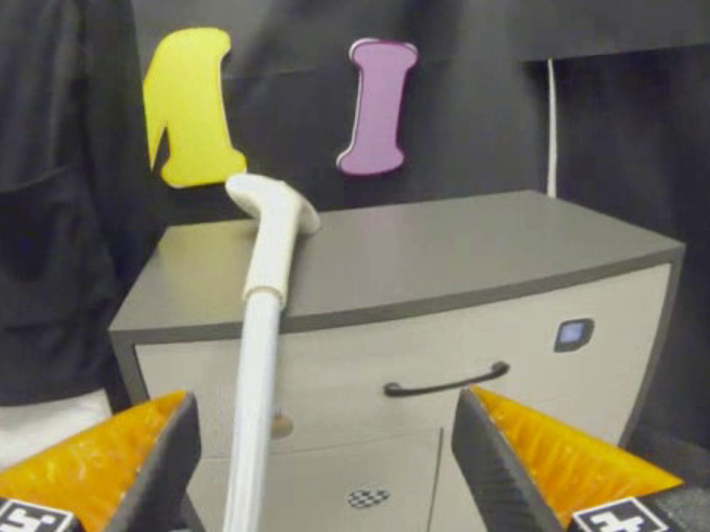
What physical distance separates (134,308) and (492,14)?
36.05 inches

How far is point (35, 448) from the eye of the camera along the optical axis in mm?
420

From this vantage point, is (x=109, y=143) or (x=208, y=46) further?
(x=208, y=46)

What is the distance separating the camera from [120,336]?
1.146ft

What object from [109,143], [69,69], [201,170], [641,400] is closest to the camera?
[69,69]

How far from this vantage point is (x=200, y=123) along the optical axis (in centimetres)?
83.7

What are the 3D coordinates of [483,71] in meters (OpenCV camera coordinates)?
(0.264, -0.442, 0.929)

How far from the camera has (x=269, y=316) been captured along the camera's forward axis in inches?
13.77

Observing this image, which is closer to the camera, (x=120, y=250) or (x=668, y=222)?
(x=120, y=250)

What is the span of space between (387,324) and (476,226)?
0.240 metres

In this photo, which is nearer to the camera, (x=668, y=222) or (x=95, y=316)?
(x=95, y=316)

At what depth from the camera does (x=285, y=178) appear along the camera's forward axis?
95.1 cm

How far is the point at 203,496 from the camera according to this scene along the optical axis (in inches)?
16.29

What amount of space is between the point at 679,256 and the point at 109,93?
0.590 m

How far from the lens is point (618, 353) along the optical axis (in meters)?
0.472

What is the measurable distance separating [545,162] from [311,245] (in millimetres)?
674

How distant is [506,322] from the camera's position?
0.418m

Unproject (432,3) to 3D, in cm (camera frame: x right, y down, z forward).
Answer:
(16.5, -59.9, 88.3)

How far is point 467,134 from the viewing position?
38.67 inches

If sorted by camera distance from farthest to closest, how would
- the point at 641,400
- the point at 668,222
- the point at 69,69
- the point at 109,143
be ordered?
the point at 668,222 > the point at 641,400 > the point at 109,143 > the point at 69,69

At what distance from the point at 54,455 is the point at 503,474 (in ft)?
0.344

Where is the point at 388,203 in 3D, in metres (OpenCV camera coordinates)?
(0.070, -0.148, 1.040)

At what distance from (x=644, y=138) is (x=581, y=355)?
0.534 meters
